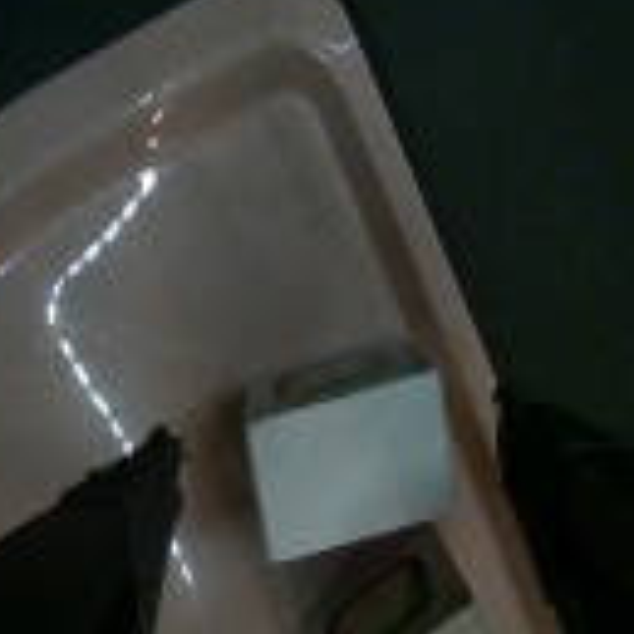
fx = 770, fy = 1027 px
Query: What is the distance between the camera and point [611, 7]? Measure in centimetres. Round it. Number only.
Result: 19
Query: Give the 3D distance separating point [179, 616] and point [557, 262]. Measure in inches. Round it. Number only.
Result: 5
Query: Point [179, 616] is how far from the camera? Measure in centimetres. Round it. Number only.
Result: 20
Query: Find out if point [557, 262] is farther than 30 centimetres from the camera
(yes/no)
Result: no
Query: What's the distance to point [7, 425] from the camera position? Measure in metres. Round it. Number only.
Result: 0.19
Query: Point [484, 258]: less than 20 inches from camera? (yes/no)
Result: yes
